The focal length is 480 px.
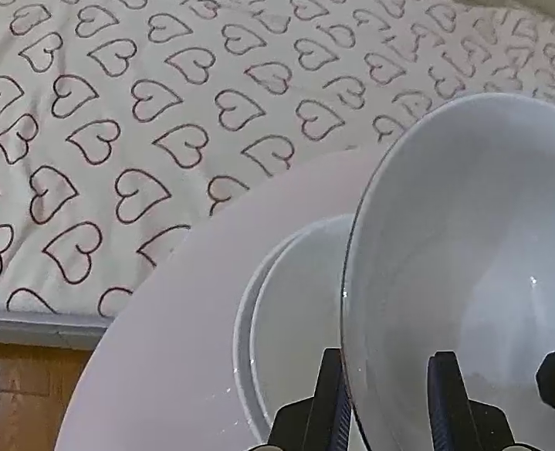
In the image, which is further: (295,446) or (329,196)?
(329,196)

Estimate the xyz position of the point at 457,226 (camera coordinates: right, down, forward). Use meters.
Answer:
(0.060, 0.000, 0.154)

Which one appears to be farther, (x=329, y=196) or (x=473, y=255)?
(x=329, y=196)

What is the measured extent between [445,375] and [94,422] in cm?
22.7

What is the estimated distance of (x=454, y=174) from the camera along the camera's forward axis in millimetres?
146

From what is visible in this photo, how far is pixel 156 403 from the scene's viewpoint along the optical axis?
0.882 ft

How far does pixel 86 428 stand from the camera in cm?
25.3

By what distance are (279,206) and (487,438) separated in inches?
9.90

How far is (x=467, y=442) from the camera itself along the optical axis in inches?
3.09

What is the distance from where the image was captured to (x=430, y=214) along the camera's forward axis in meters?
0.15

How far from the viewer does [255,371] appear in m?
0.26

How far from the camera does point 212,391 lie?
0.28m

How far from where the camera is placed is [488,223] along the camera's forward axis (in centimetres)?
15.6

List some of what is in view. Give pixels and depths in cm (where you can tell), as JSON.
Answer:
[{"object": "white bowl", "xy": [509, 262], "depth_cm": 16.0}, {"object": "heart-pattern cover", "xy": [77, 107]}]

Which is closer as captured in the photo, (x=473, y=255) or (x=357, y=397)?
(x=357, y=397)

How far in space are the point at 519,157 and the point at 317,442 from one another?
11.6cm

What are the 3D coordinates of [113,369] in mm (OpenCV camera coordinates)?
(-101, 84, 272)
